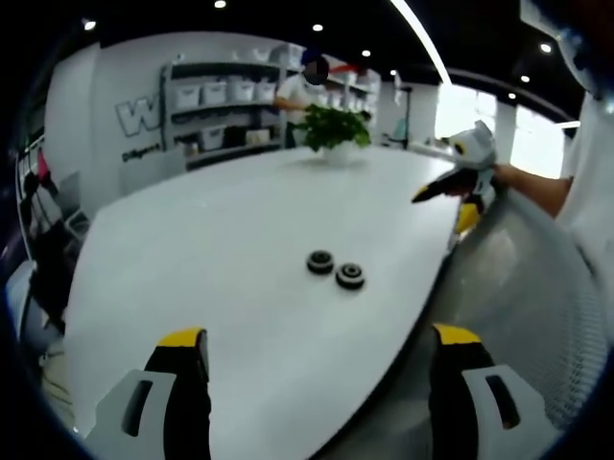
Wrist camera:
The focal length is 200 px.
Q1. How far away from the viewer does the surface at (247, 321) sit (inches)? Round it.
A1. Approx. 9 in.

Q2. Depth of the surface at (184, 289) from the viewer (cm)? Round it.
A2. Approx. 27 cm.

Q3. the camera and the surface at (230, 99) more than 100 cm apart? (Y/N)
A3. Y.

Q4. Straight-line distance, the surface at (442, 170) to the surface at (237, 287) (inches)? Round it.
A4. Approx. 56 in.

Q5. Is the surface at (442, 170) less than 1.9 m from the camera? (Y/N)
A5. Y.

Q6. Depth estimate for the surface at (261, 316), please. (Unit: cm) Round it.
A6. Approx. 24 cm.

